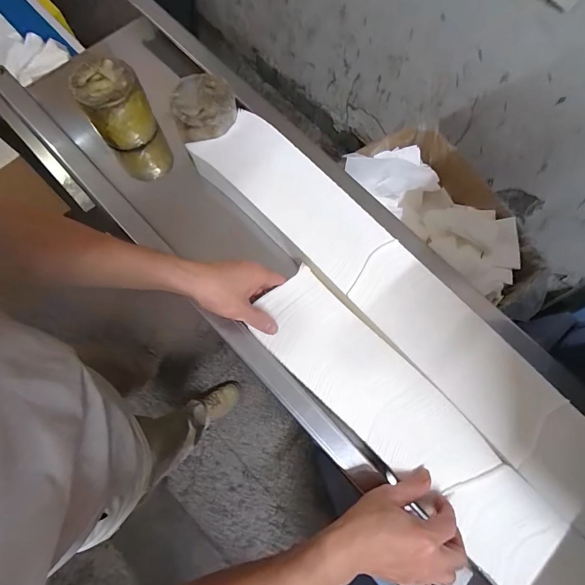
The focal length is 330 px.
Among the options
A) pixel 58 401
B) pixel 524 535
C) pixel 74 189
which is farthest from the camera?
pixel 74 189

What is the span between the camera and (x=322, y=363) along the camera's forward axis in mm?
432

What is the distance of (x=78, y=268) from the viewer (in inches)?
14.67

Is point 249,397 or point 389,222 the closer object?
point 389,222

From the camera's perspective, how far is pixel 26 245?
1.156ft

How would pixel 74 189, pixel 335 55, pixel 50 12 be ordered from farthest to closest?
pixel 335 55 > pixel 50 12 > pixel 74 189

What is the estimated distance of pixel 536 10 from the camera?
0.750 m

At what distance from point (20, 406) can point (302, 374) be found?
0.934ft

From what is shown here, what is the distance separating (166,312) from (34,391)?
1090 millimetres

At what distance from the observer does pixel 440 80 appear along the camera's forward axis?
1.025m

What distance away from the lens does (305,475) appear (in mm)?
1185

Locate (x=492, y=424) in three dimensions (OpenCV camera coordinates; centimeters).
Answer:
(25.0, 16.4, 41.8)

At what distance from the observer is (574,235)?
3.440 ft

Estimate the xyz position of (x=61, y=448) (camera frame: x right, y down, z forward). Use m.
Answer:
(-0.218, 0.148, 0.316)

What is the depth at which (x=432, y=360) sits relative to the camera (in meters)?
0.433

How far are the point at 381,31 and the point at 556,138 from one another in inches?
24.74

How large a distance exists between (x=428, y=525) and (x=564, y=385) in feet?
0.904

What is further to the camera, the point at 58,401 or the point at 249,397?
the point at 249,397

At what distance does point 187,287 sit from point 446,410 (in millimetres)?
350

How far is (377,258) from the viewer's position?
18.65 inches

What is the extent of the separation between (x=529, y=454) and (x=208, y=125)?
611mm

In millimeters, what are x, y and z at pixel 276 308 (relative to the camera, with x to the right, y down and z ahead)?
(-22, 21, 453)

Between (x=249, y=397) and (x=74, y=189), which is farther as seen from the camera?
(x=249, y=397)
